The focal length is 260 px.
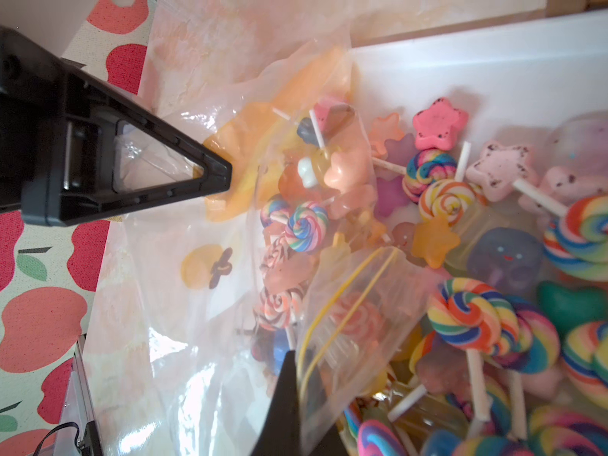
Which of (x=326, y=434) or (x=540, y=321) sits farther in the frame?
(x=540, y=321)

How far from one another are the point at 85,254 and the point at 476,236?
709 mm

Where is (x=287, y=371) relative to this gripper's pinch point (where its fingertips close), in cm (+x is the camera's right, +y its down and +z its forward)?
(-0.3, -0.4, -1.3)

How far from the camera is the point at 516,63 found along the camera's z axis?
0.377 ft

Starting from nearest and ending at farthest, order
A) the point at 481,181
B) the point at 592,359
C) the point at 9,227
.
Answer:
1. the point at 592,359
2. the point at 481,181
3. the point at 9,227

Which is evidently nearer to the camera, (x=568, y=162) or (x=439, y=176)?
(x=568, y=162)

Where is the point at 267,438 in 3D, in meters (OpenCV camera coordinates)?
(-0.009, 0.046, 0.062)

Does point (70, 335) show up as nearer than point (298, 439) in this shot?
No

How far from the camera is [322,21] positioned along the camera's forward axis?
0.644ft

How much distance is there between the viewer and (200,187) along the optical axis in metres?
0.14

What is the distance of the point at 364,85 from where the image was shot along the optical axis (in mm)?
162

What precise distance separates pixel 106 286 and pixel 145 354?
228mm

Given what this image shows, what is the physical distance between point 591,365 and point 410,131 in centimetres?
11.1

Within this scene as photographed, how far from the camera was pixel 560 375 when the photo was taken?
3.51 inches

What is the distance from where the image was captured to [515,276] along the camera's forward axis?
0.314 feet

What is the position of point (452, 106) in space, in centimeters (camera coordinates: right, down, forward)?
(7.5, -5.8, 13.0)

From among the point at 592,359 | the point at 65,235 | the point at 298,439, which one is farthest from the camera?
the point at 65,235

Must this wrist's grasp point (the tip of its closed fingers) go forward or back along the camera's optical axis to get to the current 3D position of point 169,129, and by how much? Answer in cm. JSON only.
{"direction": "forward", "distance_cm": 2.4}

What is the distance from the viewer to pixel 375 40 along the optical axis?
16.4 cm

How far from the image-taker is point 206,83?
1.008 feet

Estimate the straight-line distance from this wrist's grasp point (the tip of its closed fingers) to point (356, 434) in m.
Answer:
0.04

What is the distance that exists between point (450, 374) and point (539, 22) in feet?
0.47

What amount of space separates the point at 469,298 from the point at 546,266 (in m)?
0.03

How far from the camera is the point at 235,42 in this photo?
274 millimetres

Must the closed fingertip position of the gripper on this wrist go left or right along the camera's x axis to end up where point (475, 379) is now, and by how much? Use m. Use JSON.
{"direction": "right", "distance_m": 0.060}

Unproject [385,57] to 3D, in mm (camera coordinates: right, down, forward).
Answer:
(50, -98, 156)

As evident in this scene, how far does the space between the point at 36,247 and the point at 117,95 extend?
23.17 inches
